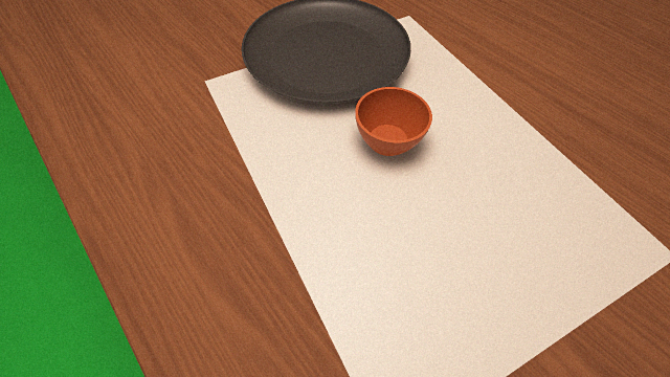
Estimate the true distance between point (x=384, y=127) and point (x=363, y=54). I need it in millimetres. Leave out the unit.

133

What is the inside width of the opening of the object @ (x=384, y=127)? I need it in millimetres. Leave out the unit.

75

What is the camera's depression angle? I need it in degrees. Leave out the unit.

57

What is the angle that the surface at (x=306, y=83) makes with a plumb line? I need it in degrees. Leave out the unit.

90

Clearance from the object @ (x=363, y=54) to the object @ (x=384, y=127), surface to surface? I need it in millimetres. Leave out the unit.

19

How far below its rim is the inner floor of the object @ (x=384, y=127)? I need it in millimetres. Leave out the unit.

41

